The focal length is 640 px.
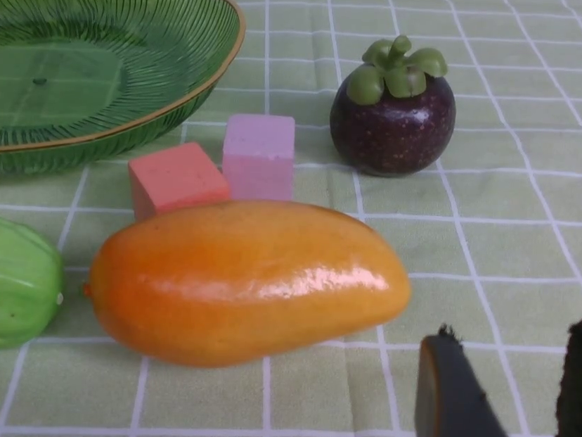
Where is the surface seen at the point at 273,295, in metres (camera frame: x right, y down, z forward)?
(-0.006, 0.027, 0.220)

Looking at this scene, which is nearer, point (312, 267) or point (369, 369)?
point (312, 267)

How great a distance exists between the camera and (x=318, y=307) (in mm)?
226

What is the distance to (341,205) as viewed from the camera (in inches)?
12.76

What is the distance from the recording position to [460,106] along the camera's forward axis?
1.315 ft

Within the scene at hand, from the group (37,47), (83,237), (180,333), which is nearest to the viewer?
(180,333)

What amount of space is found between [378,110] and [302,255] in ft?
0.375

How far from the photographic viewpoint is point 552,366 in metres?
0.260

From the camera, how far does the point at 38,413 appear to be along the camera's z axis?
23.0 centimetres

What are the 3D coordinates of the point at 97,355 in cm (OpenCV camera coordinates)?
(-7.7, 5.4, 24.9)

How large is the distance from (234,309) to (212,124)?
0.586ft

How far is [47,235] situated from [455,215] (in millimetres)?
199

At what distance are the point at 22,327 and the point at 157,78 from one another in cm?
21.0

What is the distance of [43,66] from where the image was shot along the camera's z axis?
0.403m

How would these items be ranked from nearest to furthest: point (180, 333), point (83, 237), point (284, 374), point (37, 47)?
point (180, 333), point (284, 374), point (83, 237), point (37, 47)

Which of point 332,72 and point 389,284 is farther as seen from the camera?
point 332,72

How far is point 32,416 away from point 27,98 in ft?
0.707

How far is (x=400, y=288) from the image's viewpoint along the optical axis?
0.784ft

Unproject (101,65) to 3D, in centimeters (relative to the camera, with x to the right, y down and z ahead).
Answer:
(-12.2, -9.8, 40.7)

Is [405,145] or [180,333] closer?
[180,333]

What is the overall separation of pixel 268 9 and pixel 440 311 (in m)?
0.298

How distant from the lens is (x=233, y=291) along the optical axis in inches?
8.55

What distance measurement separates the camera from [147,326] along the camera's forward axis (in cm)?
21.7
